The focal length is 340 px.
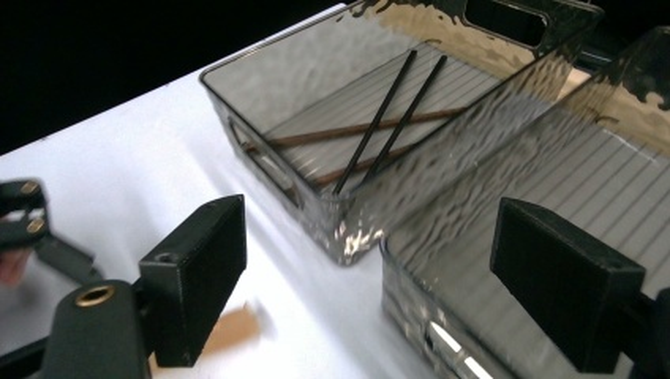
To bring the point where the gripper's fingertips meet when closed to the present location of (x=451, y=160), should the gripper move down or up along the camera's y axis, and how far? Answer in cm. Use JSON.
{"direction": "up", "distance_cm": 2.5}

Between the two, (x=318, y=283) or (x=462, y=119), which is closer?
(x=462, y=119)

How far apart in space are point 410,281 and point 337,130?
0.18 meters

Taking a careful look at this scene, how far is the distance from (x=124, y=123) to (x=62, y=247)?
8.04 inches

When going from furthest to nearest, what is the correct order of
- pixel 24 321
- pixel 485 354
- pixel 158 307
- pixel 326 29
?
1. pixel 326 29
2. pixel 24 321
3. pixel 485 354
4. pixel 158 307

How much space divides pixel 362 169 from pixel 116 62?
324 millimetres

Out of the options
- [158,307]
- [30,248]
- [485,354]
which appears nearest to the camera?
[158,307]

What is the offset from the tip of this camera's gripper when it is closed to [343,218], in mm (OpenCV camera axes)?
(-4, 8, 65)

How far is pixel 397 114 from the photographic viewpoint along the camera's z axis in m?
0.31

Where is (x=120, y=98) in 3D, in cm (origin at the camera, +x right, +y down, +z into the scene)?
(-25.2, -10.7, 40.2)

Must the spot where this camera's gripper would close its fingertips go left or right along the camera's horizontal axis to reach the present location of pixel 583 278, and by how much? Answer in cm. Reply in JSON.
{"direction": "right", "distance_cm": 3.8}

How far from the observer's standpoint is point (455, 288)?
206mm

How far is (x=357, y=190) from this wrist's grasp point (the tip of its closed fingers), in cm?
5.4

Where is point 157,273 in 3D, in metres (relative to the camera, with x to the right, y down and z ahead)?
(-0.032, 0.015, 0.061)

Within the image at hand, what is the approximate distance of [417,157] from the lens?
187 millimetres

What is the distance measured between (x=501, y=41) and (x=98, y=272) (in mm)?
365

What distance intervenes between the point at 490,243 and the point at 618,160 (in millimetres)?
130

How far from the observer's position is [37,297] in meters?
0.23

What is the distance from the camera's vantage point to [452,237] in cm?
22.6

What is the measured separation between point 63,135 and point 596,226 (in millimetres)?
458

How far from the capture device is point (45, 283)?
0.24 metres

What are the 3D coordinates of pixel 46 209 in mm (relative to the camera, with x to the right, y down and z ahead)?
(-153, 10, 181)

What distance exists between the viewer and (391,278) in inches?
6.18

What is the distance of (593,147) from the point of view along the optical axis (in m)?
0.27

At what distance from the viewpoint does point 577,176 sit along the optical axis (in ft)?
0.82

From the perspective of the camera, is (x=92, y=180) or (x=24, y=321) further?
(x=92, y=180)
